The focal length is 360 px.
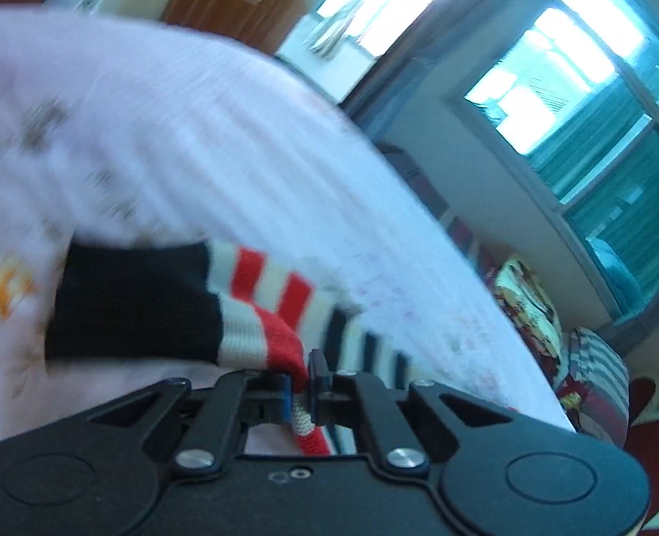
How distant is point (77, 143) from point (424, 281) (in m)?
0.35

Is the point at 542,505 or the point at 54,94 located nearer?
the point at 542,505

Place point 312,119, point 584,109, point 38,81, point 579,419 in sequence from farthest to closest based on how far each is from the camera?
point 584,109 → point 579,419 → point 312,119 → point 38,81

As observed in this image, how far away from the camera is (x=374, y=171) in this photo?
19.55 inches

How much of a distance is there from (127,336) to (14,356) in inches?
2.08

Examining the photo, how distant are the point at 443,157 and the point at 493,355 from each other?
155.8cm

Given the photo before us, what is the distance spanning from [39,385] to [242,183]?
20.6cm

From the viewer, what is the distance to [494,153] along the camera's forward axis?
1.65m

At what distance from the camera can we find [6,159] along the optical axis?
0.13 metres

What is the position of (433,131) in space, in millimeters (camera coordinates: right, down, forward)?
(556, -714, 1738)

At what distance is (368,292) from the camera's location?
11.83 inches

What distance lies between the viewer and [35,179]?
0.14 metres

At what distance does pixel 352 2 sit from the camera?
2913 millimetres

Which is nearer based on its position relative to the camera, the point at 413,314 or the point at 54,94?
the point at 54,94

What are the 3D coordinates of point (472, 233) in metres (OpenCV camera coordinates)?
(0.755, -0.181, 1.774)

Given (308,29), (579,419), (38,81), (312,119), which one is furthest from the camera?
(308,29)

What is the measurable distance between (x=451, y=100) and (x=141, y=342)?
1.94 metres

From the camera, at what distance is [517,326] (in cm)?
119.6

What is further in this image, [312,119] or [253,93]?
[312,119]

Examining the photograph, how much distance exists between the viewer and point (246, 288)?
0.20m

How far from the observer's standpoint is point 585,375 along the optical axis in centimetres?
123.0

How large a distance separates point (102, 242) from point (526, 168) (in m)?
1.94

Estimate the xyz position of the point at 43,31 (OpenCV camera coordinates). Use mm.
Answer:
(-253, -220, 190)
